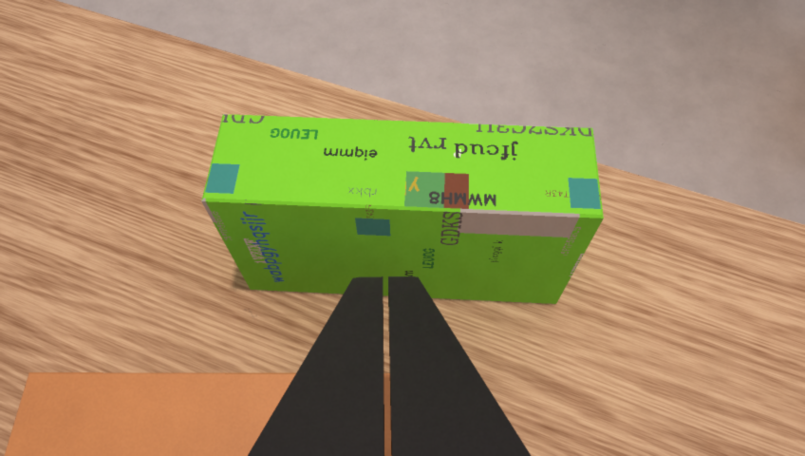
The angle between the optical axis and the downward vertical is 29 deg.
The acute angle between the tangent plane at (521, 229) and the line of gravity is 0 deg.
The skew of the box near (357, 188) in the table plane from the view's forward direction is 86 deg.
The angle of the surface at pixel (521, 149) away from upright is 90 deg.
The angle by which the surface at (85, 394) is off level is 0 deg.
